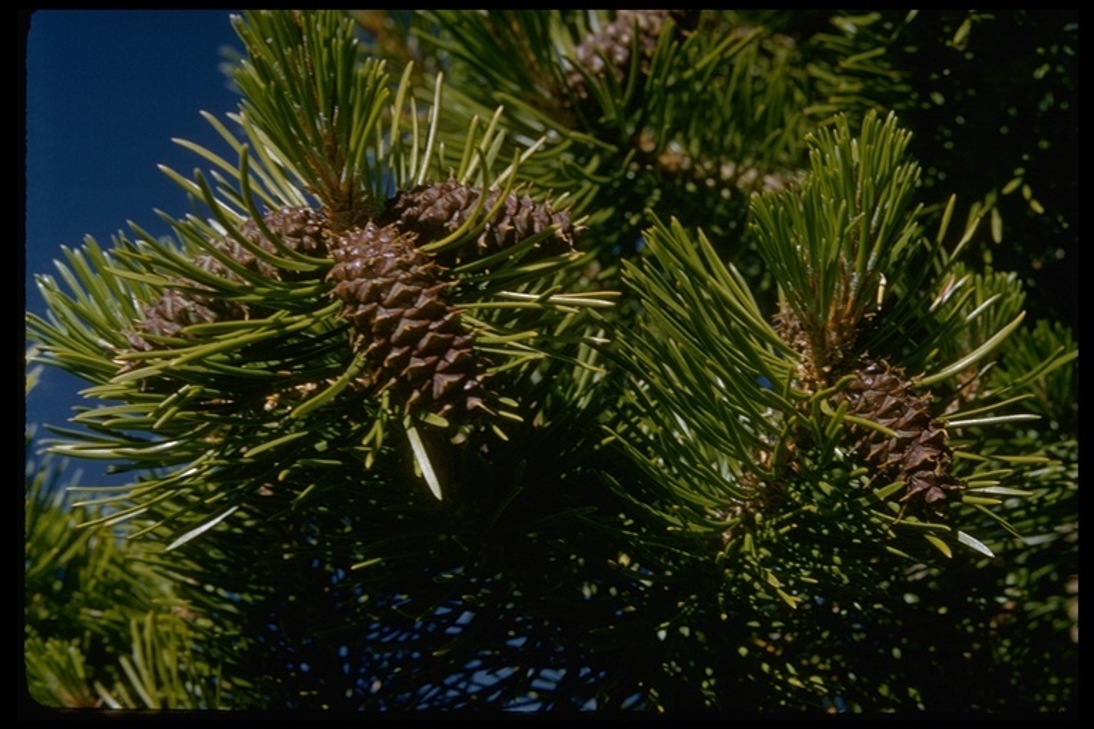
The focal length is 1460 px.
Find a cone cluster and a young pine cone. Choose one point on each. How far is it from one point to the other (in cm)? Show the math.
Cone cluster: pixel (382, 284), depth ≈ 32.2 cm
Young pine cone: pixel (405, 321), depth ≈ 31.9 cm
Gap across the image ≈ 1.0 cm
Depth gap = 32.2 - 31.9 = 0.3 cm
Straight-line distance = √(gap across the image² + depth gap²) = √(1.0² + 0.3²) = 1.0 cm
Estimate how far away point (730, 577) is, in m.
0.377
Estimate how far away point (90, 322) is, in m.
0.363
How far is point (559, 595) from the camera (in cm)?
39.0
